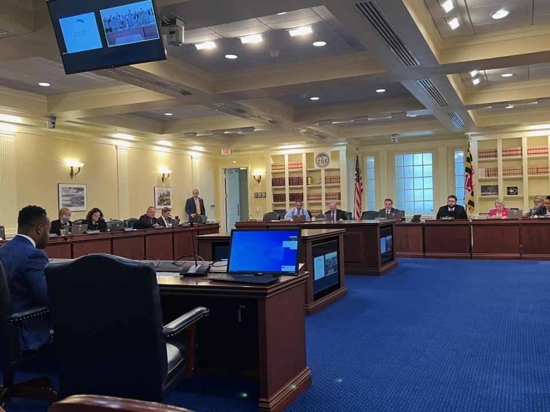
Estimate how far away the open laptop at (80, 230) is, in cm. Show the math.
Opposite edges: (70, 229), (87, 229)
True span: about 27.3 cm
Span in the image = 87 - 70 = 17 px
Focal length: about 490 px
Distance from the camera = focal length * true span / span in the image = 490 * 27.3 / 17 = 786.9 cm
